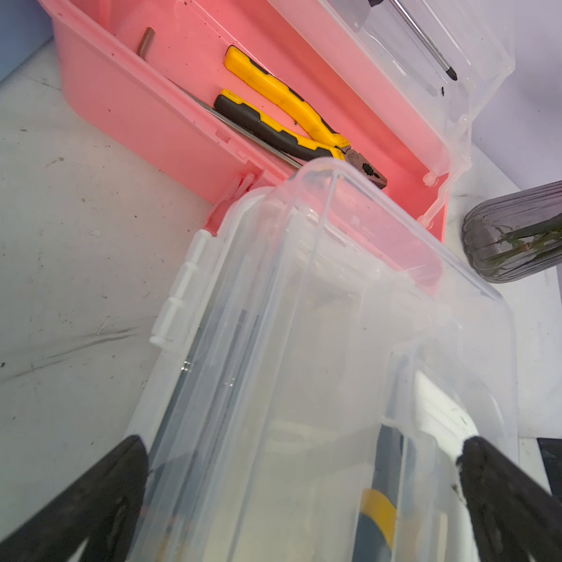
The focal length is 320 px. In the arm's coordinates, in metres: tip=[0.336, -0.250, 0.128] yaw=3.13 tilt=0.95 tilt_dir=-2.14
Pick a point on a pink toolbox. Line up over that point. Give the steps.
Pink toolbox: at (120, 90)
Where the gripper would land: (194, 418)
Error right in the image ≈ -0.065 m
Error up in the image ≈ 0.144 m
Image right, in the arm's axes = (cos(yaw), sin(yaw)) = (cos(3.13), sin(3.13)) = (-1.000, 0.012)
Image up, in the arm's axes = (-sin(yaw), cos(yaw)) = (-0.012, -1.000)
Move = error right × image right + error up × image up = -0.065 × (-1.000, 0.012) + 0.144 × (-0.012, -1.000) = (0.063, -0.145) m
Target = tip + move = (0.336, -0.250) + (0.063, -0.145) = (0.399, -0.395) m
Length of the move = √(0.063² + (-0.145)²) = 0.158 m
Lined up to begin with (within 0.02 m)? 0.158 ≥ 0.02, so no
